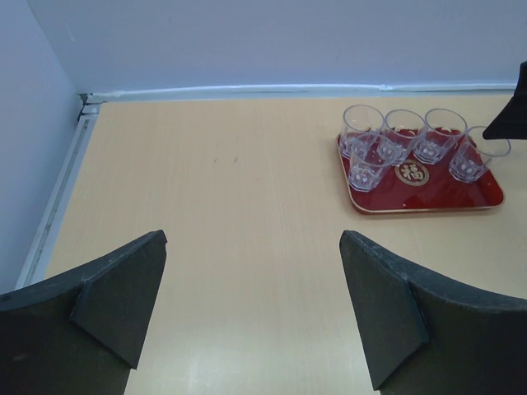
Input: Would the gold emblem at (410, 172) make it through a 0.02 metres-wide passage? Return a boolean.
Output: False
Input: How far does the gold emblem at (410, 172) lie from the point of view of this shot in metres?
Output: I'd say 0.524 metres.
